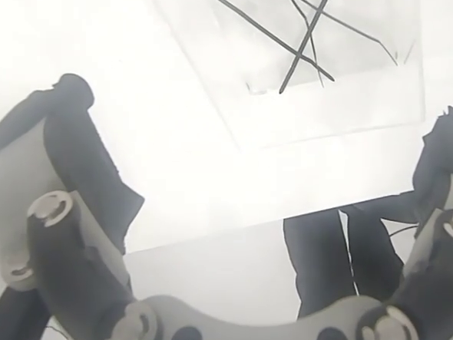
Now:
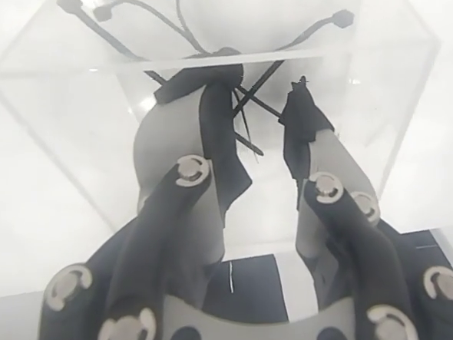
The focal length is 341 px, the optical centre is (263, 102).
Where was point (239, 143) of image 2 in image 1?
[313, 71]
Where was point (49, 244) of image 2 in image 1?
[182, 184]
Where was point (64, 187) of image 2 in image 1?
[190, 126]
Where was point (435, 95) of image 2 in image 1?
out of view
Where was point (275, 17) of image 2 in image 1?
out of view
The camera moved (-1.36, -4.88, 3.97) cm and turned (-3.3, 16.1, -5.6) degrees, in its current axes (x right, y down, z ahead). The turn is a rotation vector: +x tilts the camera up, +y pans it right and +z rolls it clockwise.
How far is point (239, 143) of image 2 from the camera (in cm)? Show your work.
Match in image 1: (313, 71)
Lens distortion: small
Without the rotation = (313, 71) rotated by (3.3, -16.1, 5.6) degrees = (220, 51)
Parallax in y = 51 − 143 = -92 px
Pixels from centre = 51 − 102 = -51 px
Depth = (focal length × move down − pixels from centre × move ahead) / parallax = (341 × (-4.88) − (-51) × 3.97) / (-92) = (-1664.08 − (-202.47)) / (-92) = -1461.61 / (-92) = 15.9 cm
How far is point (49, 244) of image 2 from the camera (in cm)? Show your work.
Match in image 1: (182, 184)
Lens distortion: small
Without the rotation = (182, 184) rotated by (3.3, -16.1, 5.6) degrees = (64, 158)
Parallax in y = 158 − 244 = -86 px
Pixels from centre = 158 − 102 = 56 px
Depth = (focal length × move down − pixels from centre × move ahead) / parallax = (341 × (-4.88) − 56 × 3.97) / (-86) = (-1664.08 − 222.32) / (-86) = -1886.4 / (-86) = 21.9 cm
